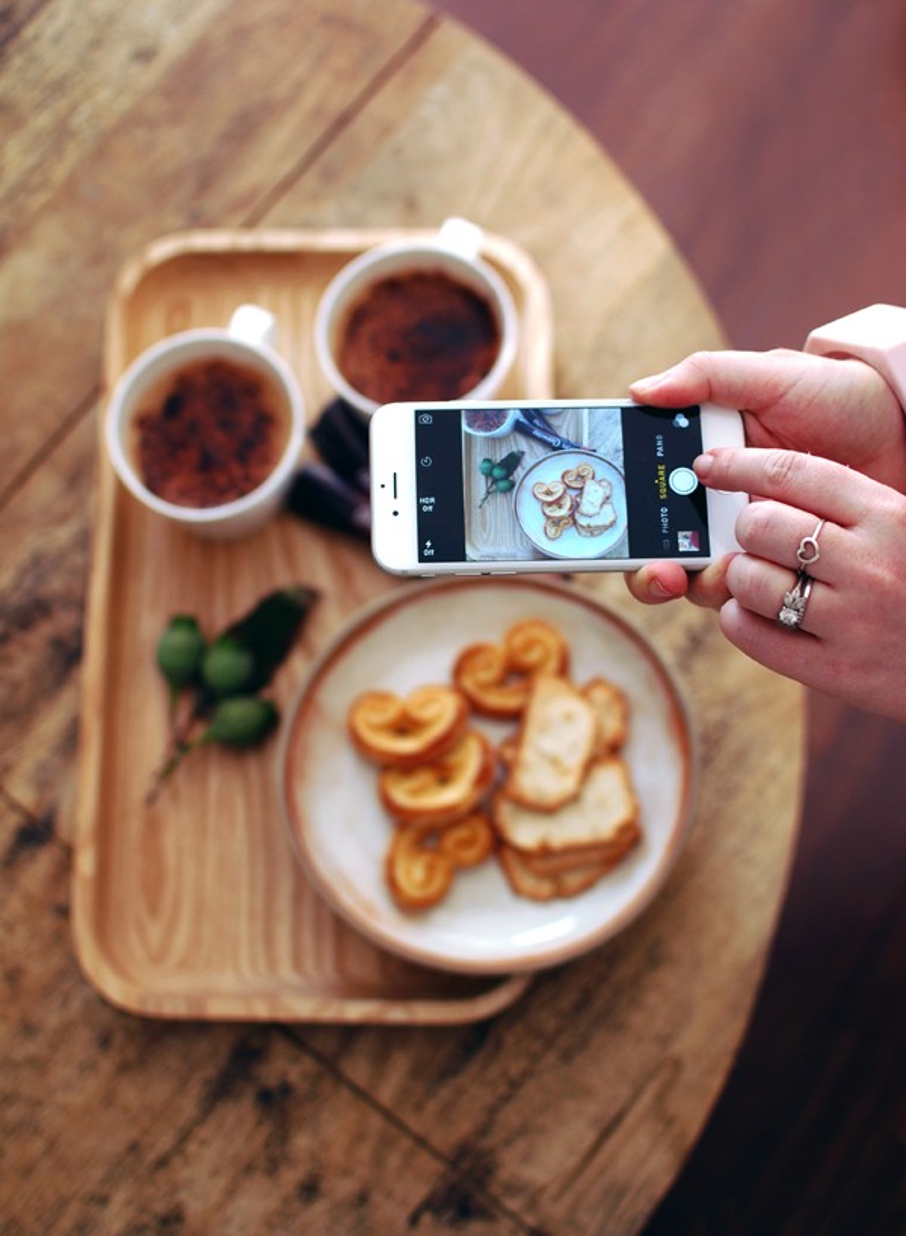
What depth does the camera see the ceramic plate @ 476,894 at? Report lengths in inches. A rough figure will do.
29 in

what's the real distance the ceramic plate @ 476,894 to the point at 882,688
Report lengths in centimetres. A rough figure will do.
22 cm

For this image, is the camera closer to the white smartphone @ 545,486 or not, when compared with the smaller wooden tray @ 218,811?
yes

